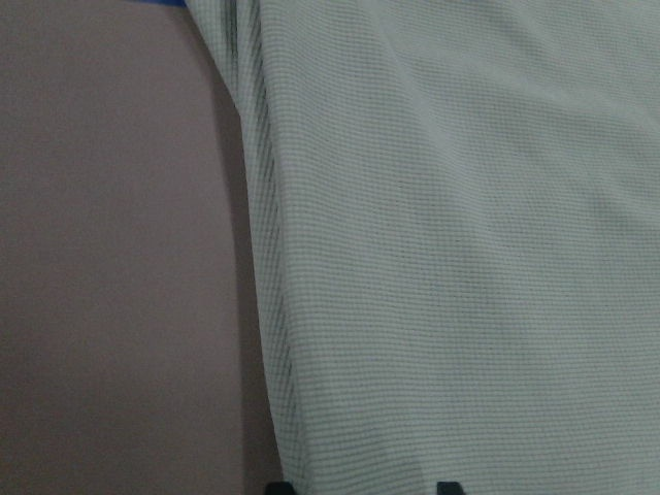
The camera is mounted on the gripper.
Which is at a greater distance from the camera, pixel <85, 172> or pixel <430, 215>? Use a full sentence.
Depth comparison of pixel <85, 172> and pixel <430, 215>: the farther is pixel <430, 215>.
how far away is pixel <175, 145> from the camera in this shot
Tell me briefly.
Pixel <175, 145> is at a depth of 6.8 inches.
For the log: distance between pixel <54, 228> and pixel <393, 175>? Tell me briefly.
The straight-line distance between pixel <54, 228> and pixel <393, 175> is 4.8 inches.
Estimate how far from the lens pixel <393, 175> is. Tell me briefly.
The camera's distance to pixel <393, 175> comes out to 7.4 inches.
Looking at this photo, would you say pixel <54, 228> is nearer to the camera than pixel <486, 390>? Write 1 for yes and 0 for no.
1
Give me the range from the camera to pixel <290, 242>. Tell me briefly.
In camera coordinates, pixel <290, 242> has a depth of 6.5 inches.
